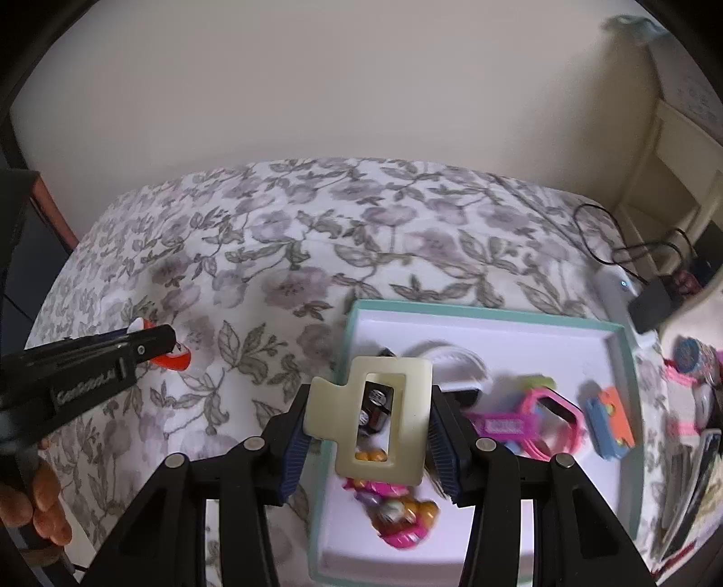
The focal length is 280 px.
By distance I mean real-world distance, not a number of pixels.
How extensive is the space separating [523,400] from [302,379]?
0.606 feet

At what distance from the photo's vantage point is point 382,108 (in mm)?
365

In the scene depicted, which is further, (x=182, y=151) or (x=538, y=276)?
(x=182, y=151)

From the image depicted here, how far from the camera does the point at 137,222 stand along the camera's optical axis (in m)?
0.419

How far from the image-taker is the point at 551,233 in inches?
12.28

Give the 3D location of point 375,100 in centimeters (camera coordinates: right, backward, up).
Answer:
(1.5, -35.3, 35.8)

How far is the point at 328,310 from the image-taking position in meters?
0.271

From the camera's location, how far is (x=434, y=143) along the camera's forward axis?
400mm

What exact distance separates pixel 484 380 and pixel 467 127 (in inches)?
16.27

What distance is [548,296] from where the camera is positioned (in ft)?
0.855

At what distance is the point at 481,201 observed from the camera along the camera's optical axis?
0.347m

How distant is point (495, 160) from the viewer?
1.305 ft

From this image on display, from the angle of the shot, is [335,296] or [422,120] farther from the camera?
[422,120]

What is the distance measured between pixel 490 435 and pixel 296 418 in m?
0.140

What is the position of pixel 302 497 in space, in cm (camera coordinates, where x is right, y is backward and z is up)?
(-5.0, -18.3, -14.2)

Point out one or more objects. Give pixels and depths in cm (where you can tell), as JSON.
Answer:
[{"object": "teal-rimmed white tray", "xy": [488, 312], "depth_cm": 22.6}, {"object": "red bottle", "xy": [174, 360], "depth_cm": 15.9}, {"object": "pink toy watch", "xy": [550, 403], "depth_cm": 17.1}, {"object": "white ring", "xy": [452, 359]}]

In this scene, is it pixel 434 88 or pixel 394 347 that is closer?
pixel 394 347

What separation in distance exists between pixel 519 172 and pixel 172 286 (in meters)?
0.596
